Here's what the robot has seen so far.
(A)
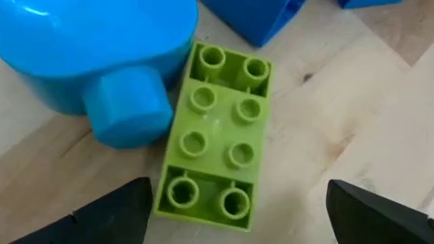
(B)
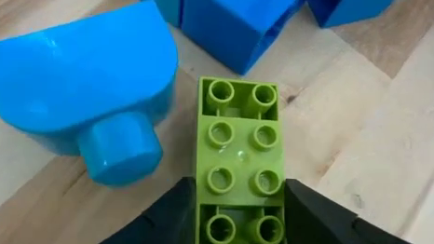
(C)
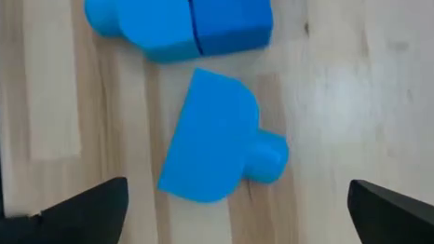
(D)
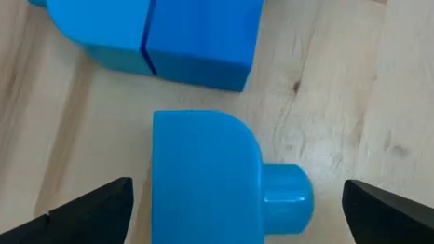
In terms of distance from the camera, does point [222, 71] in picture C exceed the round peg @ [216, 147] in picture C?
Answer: Yes
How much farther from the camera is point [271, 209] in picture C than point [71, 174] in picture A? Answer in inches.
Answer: 2.7 in
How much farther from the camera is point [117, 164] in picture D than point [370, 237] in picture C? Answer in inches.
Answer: 1.5 in
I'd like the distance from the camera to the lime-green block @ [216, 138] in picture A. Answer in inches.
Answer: ~4.0 in
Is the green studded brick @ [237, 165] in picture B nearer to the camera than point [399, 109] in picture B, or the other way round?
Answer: The green studded brick @ [237, 165] in picture B
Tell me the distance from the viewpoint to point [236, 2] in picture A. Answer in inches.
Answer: ~5.1 in
